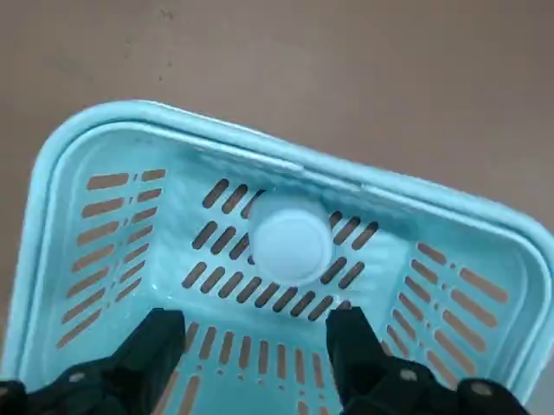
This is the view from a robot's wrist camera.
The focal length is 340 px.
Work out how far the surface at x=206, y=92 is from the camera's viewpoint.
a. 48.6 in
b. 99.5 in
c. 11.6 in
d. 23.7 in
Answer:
c
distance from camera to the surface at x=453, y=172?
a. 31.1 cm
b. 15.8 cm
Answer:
a
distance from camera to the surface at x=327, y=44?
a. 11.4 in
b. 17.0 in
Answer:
a
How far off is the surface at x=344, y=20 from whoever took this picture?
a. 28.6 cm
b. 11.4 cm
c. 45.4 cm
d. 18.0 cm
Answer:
a
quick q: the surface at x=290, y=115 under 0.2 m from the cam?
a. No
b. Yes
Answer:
a
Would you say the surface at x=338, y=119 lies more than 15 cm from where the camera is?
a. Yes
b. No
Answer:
a
